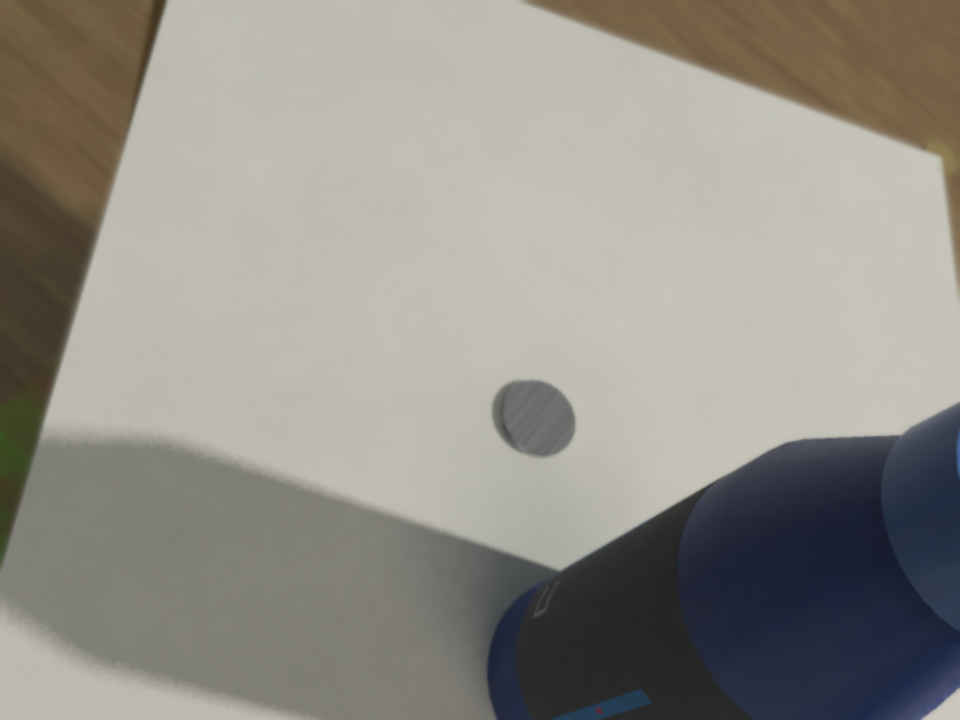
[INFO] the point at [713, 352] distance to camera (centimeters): 28.9
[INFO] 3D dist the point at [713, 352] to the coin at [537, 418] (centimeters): 5.7
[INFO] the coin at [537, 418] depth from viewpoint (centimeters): 25.9
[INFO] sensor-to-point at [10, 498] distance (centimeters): 61.3
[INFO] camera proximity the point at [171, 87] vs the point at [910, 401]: point at [171, 87]
